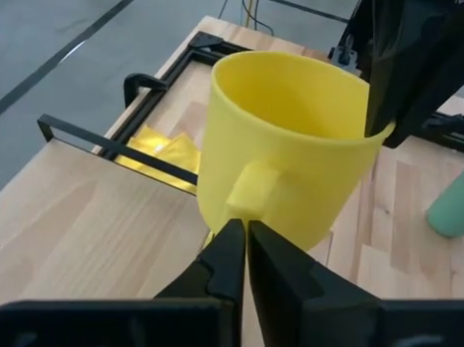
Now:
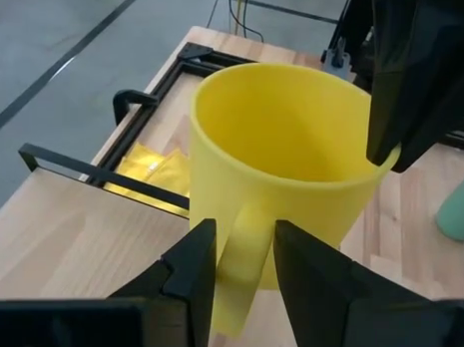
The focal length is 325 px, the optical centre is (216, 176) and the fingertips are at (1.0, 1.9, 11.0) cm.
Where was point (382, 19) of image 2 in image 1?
[379, 14]
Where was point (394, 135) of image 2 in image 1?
[388, 111]
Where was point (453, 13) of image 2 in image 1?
[437, 7]
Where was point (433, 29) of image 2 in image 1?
[420, 19]
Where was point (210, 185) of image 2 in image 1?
[224, 144]
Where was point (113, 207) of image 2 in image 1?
[123, 179]
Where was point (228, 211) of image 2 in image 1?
[235, 169]
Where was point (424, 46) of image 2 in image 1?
[413, 33]
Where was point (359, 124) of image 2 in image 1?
[359, 109]
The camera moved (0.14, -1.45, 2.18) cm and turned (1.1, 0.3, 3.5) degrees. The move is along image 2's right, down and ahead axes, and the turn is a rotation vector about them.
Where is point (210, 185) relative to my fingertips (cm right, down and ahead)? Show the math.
Match in image 1: (224, 144)
Lens distortion: small
Without the rotation = (224, 144) rotated by (-1.1, -0.3, -3.5) degrees = (221, 150)
Disparity in y = 150 - 185 = -35 px
Pixels from centre = 150 - 176 = -26 px
Depth = (focal length · move down - pixels from centre · move ahead) / disparity = (325 · (-1.45) - (-26) · 2.18) / (-35) = (-471.25 - (-56.68)) / (-35) = -414.57 / (-35) = 11.8 cm
Right of the camera = (x - centre x) · depth / focal length = (210 - 216) · 11.8 / 325 = -0.2 cm
Down from the camera = (y - centre y) · depth / focal length = (185 - 176) · 11.8 / 325 = 0.3 cm
From the fingertips = (right, down, depth) - fingertips = (-0.2, 0.3, 11.8) - (1.0, 1.9, 11.0) = (-1.2, -1.6, 0.8) cm
Between the fingers? maybe
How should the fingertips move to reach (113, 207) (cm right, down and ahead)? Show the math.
Match in image 1: (123, 179)
Lens distortion: small
Without the rotation = (123, 179) rotated by (-1.1, -0.3, -3.5) degrees = (122, 191)
Disparity in y = 191 - 207 = -16 px
Pixels from centre = 191 - 176 = 15 px
Depth = (focal length · move down - pixels from centre · move ahead) / disparity = (325 · (-1.45) - 15 · 2.18) / (-16) = (-471.25 - 32.7) / (-16) = -503.95 / (-16) = 31.5 cm
Right of the camera = (x - centre x) · depth / focal length = (113 - 216) · 31.5 / 325 = -10.0 cm
Down from the camera = (y - centre y) · depth / focal length = (207 - 176) · 31.5 / 325 = 3.0 cm
From the fingertips = (right, down, depth) - fingertips = (-10.0, 3.0, 31.5) - (1.0, 1.9, 11.0) = (-11.0, 1.1, 20.5) cm
Between the fingers? no
